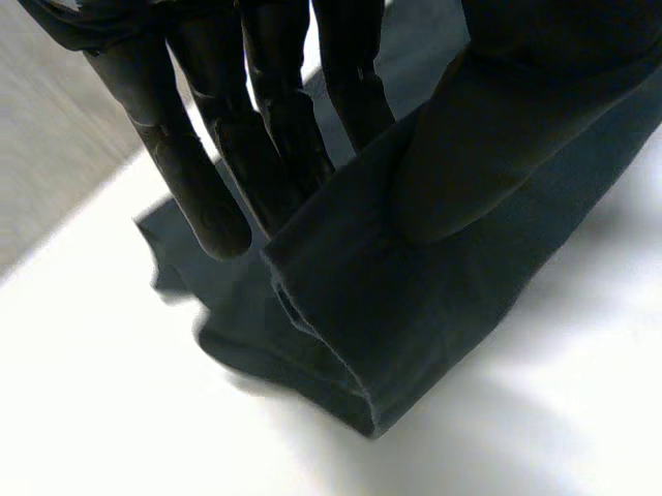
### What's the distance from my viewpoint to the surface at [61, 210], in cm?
Depth: 67.1 centimetres.

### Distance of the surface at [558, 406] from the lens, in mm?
Close to 183 millimetres.

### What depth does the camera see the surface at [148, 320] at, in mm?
Looks like 345 millimetres.

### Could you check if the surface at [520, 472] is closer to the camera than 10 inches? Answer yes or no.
yes

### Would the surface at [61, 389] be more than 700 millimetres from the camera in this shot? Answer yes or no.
no

